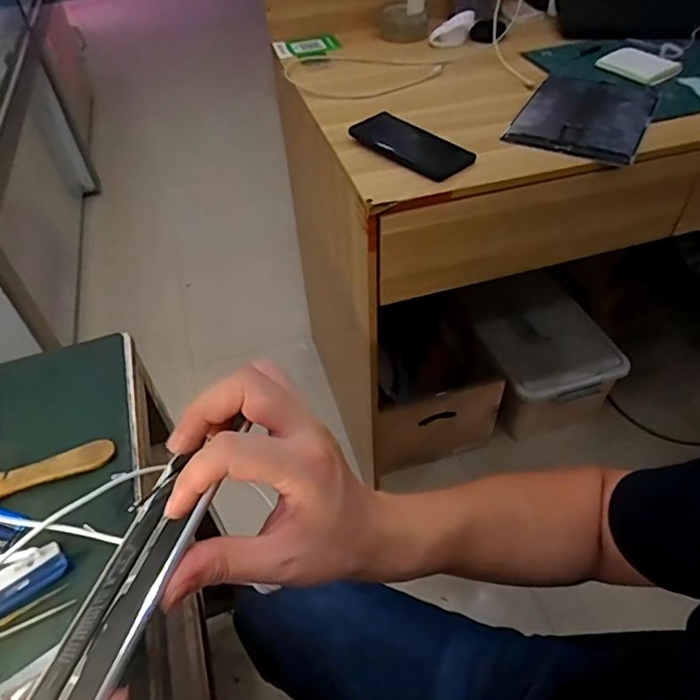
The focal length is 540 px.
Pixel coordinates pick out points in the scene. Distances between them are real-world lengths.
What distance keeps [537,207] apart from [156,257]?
1.503 meters

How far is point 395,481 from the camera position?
121.2 cm

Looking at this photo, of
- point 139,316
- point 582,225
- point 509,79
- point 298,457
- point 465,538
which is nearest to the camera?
point 298,457

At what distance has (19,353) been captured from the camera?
116.3 centimetres

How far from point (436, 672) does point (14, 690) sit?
0.368 m

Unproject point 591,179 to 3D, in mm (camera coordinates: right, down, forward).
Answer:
(302, -213, 672)

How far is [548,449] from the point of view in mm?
1322

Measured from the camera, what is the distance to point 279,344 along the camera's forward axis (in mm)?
1525

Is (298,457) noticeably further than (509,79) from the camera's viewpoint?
No

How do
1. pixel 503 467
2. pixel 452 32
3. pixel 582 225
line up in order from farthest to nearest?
pixel 503 467 > pixel 452 32 > pixel 582 225

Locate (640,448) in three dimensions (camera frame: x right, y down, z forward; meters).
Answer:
(0.702, 0.238, 1.300)

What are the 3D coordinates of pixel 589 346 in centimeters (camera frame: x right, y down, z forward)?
(54.0, -0.9, 121.2)

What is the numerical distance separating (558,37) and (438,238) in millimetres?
525

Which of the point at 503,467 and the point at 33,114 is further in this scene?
the point at 33,114

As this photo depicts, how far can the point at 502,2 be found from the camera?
1.041 meters

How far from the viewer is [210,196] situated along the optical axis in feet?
6.218

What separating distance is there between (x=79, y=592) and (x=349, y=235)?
0.533 m

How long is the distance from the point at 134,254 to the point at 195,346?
665 mm

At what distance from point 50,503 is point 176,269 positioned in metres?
1.480

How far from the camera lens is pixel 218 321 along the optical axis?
4.776ft

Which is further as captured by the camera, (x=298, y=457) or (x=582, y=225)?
(x=582, y=225)

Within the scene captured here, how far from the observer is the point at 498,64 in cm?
87.6

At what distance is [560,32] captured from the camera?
948 millimetres
